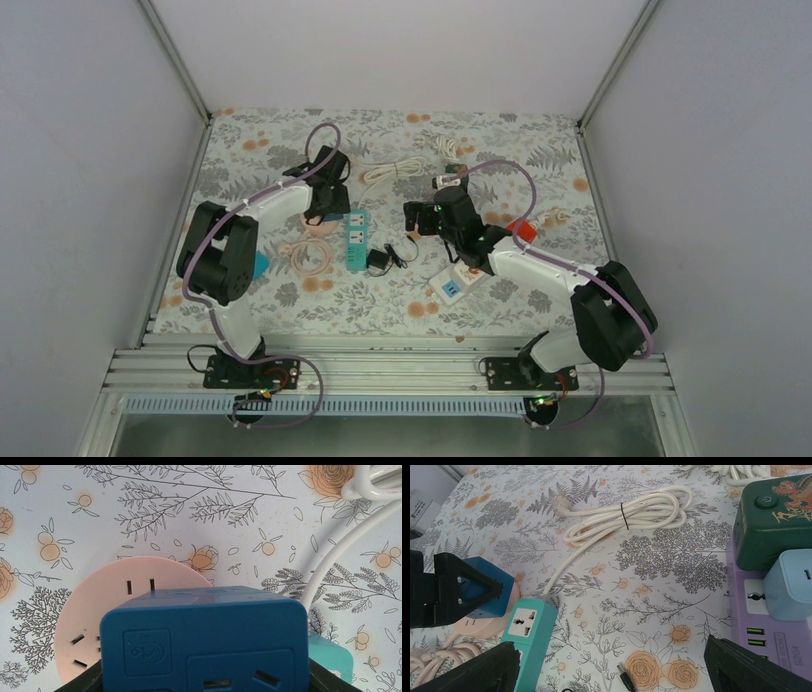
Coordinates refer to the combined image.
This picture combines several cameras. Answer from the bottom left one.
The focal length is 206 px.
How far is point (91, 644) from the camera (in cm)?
11.3
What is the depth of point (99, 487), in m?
0.14
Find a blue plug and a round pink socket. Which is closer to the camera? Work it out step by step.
Blue plug: pixel (204, 625), depth: about 5.7 cm
Round pink socket: pixel (90, 607), depth: about 11.3 cm
Compare the depths: 5.7 < 11.3
Closer: blue plug
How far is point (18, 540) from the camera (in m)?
0.14
